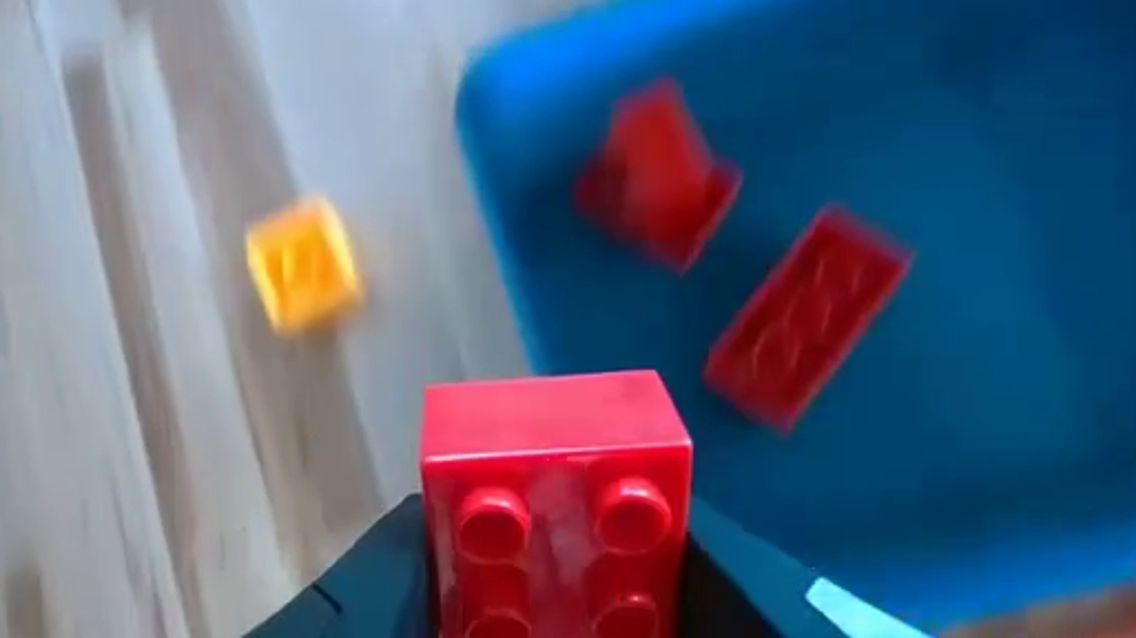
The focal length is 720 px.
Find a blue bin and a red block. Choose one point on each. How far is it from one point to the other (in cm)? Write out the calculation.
Blue bin: at (959, 486), depth ≈ 23.9 cm
Red block: at (556, 453), depth ≈ 8.3 cm
Gap across the image ≈ 15.5 cm
Depth gap = 23.9 − 8.3 = 15.6 cm
Total distance = √(gap across the image² + depth gap²) = √(15.5² + 15.6²) = 22.0 cm
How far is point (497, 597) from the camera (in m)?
0.087
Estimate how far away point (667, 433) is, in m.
0.084
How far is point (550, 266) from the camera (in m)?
0.264
